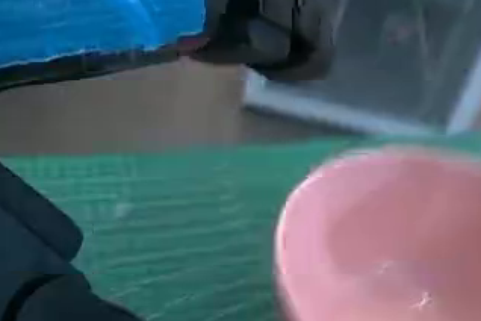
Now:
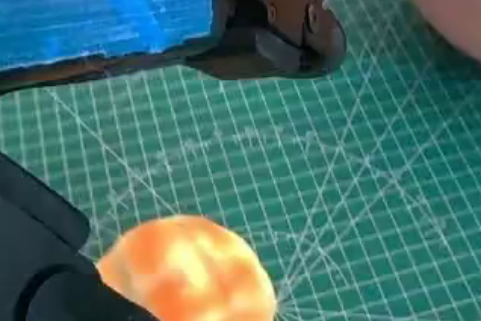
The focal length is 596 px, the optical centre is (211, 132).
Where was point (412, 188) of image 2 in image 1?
out of view
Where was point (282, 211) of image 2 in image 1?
out of view
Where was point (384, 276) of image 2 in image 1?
out of view
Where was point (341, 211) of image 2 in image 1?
out of view
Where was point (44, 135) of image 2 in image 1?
out of view
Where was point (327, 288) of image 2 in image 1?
out of view
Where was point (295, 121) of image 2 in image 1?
out of view
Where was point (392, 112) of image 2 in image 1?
out of view
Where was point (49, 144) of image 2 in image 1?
out of view
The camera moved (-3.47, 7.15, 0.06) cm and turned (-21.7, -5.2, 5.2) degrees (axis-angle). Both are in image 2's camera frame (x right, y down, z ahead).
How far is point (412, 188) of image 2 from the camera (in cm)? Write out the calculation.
In image 1: out of view, so can't triangulate
Estimated depth ≈ 28.6 cm
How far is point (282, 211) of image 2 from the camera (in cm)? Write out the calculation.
In image 1: out of view, so can't triangulate
Estimated depth ≈ 27.8 cm
